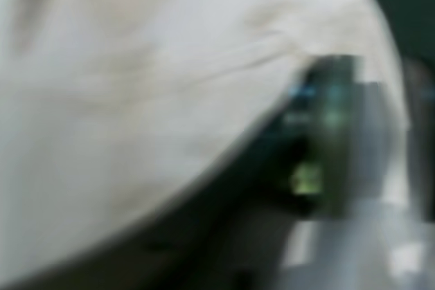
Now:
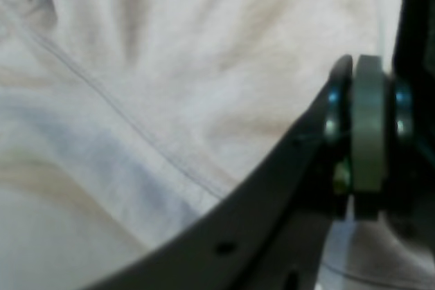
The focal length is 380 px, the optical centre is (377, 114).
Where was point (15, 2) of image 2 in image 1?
out of view
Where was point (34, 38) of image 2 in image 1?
out of view
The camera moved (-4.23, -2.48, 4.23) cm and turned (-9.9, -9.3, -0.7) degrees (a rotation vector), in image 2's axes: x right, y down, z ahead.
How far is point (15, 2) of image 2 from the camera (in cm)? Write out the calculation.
Match in image 1: out of view, so can't triangulate
Depth: about 14.5 cm
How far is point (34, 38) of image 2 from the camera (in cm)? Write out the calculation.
Match in image 1: out of view, so can't triangulate
Depth: about 14.8 cm
